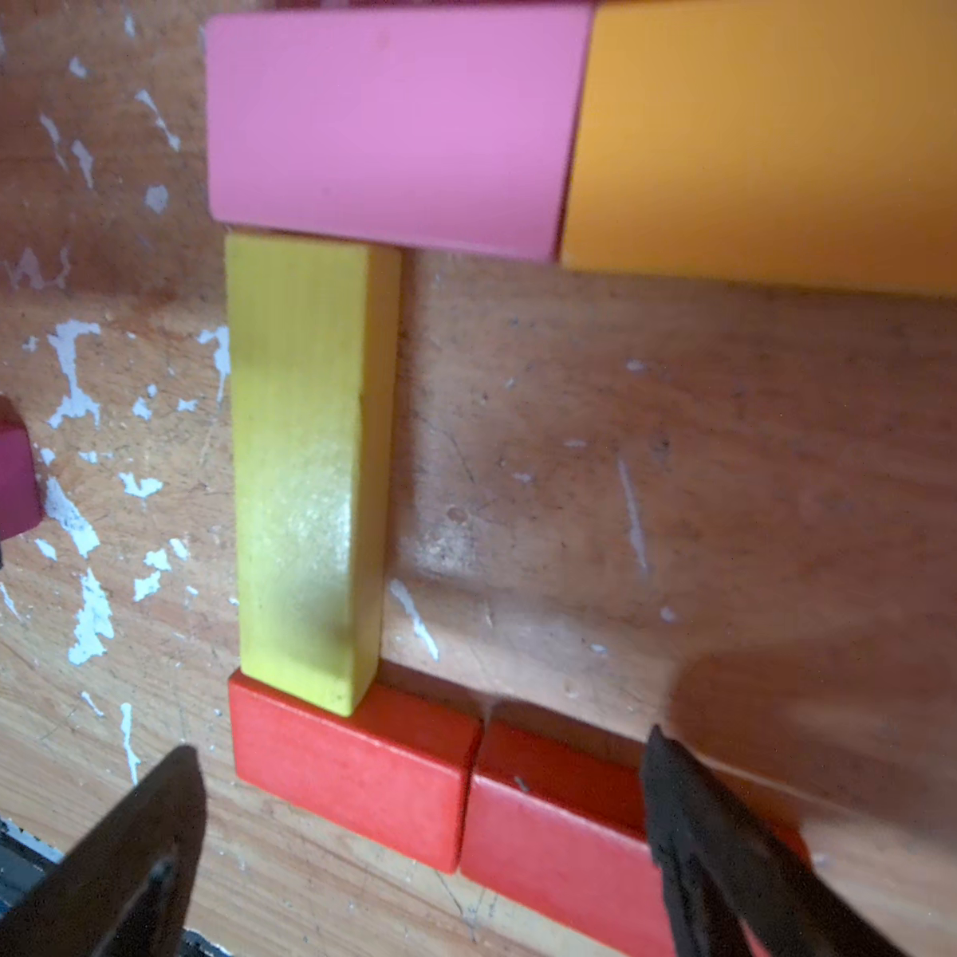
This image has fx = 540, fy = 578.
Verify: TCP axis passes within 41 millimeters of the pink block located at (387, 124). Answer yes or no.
No
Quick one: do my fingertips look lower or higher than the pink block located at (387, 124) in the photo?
Lower
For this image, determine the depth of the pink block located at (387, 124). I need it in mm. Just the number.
81
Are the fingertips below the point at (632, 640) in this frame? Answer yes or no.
Yes
